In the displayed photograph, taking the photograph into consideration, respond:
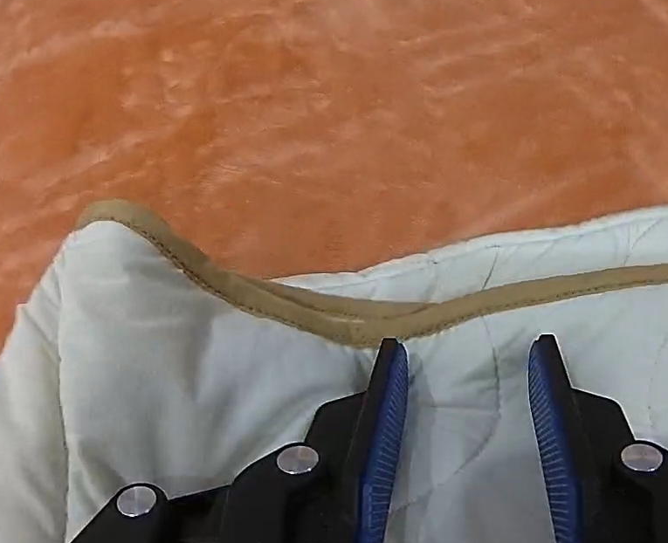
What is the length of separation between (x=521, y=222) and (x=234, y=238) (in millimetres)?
91

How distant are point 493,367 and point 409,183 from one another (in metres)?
0.074

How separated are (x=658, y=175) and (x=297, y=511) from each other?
170mm

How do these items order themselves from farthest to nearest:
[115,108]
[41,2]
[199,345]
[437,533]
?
[41,2] → [115,108] → [199,345] → [437,533]

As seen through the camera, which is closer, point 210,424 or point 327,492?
point 327,492

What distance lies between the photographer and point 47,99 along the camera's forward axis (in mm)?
212

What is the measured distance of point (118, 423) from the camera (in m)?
0.119

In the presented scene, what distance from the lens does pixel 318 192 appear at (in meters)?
0.175

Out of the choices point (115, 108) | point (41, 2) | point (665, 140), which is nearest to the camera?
point (665, 140)

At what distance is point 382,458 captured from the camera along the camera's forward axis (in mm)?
87

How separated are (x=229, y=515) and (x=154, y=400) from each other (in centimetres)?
5.9

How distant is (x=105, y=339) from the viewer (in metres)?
0.128

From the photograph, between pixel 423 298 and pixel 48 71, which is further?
pixel 48 71

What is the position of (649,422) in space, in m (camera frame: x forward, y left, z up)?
(0.110, -0.073, -0.038)

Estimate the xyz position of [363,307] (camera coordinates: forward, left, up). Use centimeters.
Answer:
(14.0, -0.8, -0.9)

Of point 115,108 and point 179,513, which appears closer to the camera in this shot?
point 179,513

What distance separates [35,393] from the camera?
0.126 meters

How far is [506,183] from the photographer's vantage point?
0.172 m

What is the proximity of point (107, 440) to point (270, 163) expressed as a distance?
0.106m

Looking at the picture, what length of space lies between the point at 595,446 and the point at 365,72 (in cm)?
16.9

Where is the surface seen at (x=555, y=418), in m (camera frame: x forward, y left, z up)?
(0.086, -0.037, -0.026)

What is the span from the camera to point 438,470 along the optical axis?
0.112 meters

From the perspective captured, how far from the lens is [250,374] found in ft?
0.417
